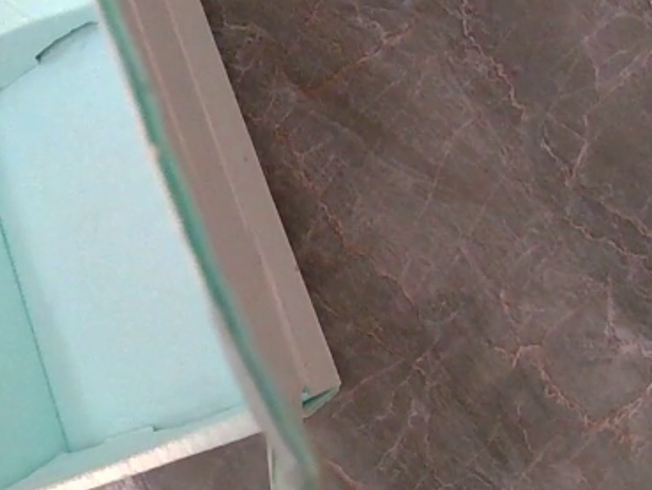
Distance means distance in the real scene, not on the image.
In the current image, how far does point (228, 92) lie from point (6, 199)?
89mm

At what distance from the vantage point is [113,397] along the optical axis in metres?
0.225

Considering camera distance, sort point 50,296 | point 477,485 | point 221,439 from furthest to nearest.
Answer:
point 50,296, point 477,485, point 221,439

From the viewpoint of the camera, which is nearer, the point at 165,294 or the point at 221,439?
the point at 221,439

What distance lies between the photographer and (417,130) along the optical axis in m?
0.228

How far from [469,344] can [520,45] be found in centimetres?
9.6

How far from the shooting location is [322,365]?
0.698ft

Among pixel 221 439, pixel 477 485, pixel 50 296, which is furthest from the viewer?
pixel 50 296

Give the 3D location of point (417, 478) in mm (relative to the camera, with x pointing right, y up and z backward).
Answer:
(29, -73, -215)

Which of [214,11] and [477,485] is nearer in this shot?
[477,485]

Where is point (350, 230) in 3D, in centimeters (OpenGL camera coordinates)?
(0.8, 0.4, -22.7)

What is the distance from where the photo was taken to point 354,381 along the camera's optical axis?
8.69 inches

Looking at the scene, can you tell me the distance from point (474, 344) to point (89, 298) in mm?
128

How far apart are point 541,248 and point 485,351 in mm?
36

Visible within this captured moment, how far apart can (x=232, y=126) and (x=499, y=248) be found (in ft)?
0.307

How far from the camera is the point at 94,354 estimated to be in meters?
0.228

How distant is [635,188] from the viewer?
216mm

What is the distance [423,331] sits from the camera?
0.220 metres

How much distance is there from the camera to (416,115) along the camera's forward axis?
0.228 metres

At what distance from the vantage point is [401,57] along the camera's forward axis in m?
0.232

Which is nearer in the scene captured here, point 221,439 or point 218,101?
point 221,439

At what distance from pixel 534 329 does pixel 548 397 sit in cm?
2.1

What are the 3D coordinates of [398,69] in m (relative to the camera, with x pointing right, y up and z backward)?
(0.023, 0.057, -0.231)
